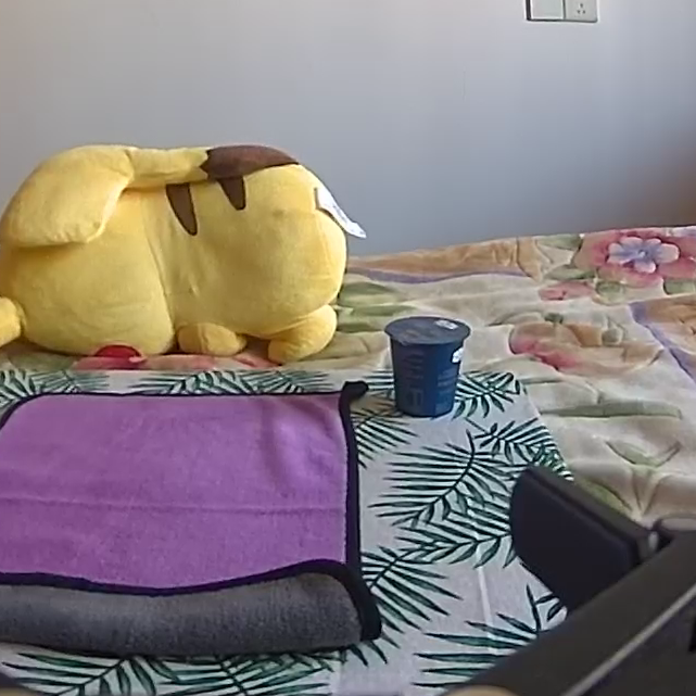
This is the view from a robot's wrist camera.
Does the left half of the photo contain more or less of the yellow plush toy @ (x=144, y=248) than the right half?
more
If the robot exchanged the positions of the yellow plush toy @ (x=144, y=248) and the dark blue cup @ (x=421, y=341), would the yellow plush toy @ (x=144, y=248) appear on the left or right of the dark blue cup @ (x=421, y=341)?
right
